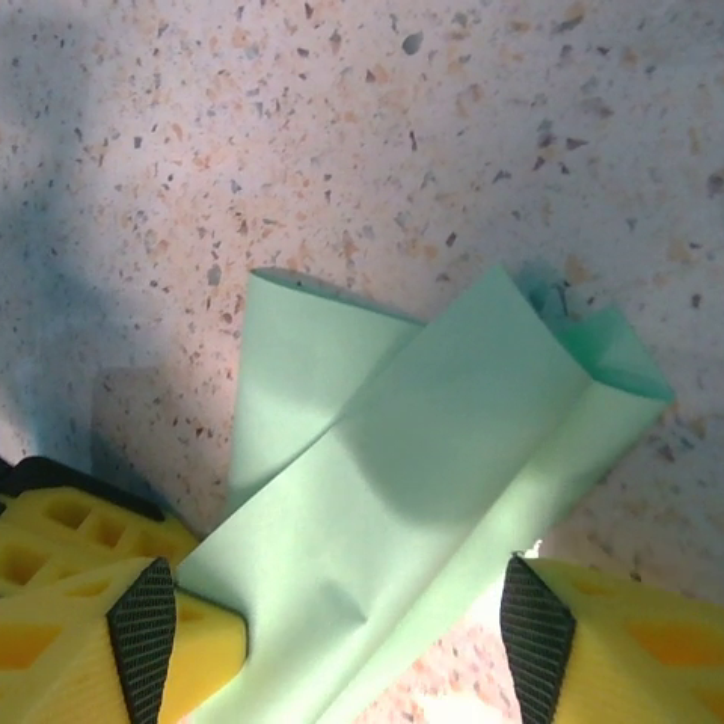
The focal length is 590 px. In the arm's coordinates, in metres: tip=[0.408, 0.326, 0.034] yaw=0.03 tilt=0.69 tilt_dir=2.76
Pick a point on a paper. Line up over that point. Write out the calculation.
Paper: pixel (406, 451)
Going straight down, the gripper lands at: (403, 538)
Gap right in the image ≈ 0.000 m
Gap up in the image ≈ 0.017 m
Image right, in the arm's axes = (cos(yaw), sin(yaw)) = (cos(0.03), sin(0.03)) = (1.000, 0.030)
Image up, in the arm's axes = (-sin(yaw), cos(yaw)) = (-0.030, 1.000)
Move = gap right × image right + gap up × image up = 0.000 × (1.000, 0.030) + 0.017 × (-0.030, 1.000) = (-0.001, 0.017) m
Goal = tip + move = (0.408, 0.326) + (-0.001, 0.017) = (0.407, 0.343) m
Distance to move = √((-0.001)² + 0.017²) = 0.017 m
Lined up before the move (within 0.02 m)? 0.017 < 0.02, so yes
